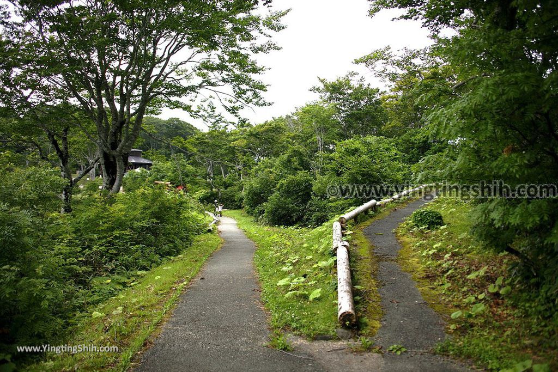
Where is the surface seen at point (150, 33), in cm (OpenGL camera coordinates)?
(-514, 608, -1184)

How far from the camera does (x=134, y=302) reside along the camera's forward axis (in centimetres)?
611

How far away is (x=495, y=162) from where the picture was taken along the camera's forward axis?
3.86 metres

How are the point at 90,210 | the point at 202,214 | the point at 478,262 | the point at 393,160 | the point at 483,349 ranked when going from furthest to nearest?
the point at 202,214 → the point at 393,160 → the point at 90,210 → the point at 478,262 → the point at 483,349

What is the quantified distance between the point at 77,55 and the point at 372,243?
13096mm

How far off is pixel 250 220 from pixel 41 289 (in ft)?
73.8

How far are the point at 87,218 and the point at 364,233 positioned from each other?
29.1 ft

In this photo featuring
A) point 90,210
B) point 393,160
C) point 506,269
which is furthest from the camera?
point 393,160

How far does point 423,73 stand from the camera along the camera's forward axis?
2145cm

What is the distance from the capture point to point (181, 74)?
604 inches

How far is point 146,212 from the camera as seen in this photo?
11648mm

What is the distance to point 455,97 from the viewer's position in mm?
4766

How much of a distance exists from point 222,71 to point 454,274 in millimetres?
12623

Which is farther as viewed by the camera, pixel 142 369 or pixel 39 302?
pixel 39 302

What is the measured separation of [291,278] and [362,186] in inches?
358

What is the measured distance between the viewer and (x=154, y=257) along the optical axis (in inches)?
398

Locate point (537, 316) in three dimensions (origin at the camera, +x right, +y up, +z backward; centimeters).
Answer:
(326, -164, -375)

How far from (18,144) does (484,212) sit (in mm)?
22061

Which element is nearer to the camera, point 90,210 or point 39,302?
point 39,302

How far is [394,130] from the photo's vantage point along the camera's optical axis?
30219mm

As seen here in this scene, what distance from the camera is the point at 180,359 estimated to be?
3963 millimetres

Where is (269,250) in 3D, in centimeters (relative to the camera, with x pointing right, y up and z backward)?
(-36, -243, -1115)

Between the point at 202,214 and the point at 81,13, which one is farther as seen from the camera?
the point at 202,214
